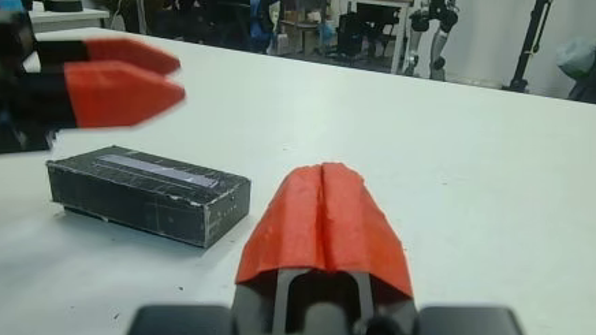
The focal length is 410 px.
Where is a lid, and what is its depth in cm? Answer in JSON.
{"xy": [148, 194], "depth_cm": 23.2}
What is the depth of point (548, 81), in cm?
269.0
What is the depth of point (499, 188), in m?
0.334
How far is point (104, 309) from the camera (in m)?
0.191
